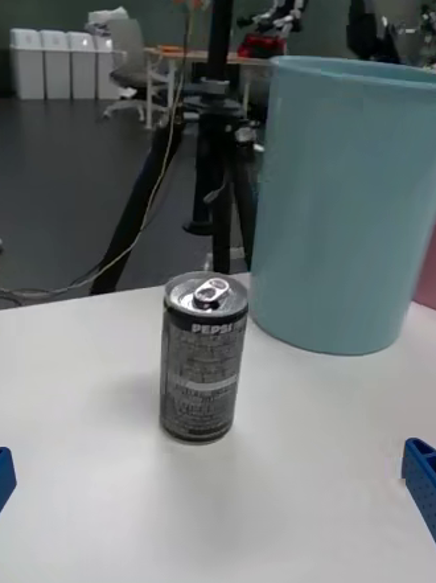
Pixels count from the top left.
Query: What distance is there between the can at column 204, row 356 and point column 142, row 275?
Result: 210.3 cm.
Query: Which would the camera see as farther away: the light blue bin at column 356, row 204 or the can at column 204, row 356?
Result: The light blue bin.
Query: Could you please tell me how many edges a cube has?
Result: Twelve edges
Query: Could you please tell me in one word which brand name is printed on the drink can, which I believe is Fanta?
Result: Pepsi
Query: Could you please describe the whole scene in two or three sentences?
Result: A dark drink can stands on a white tabletop, with a large light blue container behind it and part of a pink object at the right edge. Beyond the table there is a black tripod-like stand on a dark floor, along with a chair, a desk and a row of white bins. Blue gripper tips are visible at the lower left and right edges.
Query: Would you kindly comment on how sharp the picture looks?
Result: The image is somewhat soft and grainy, so the small print on the can is hard to read.
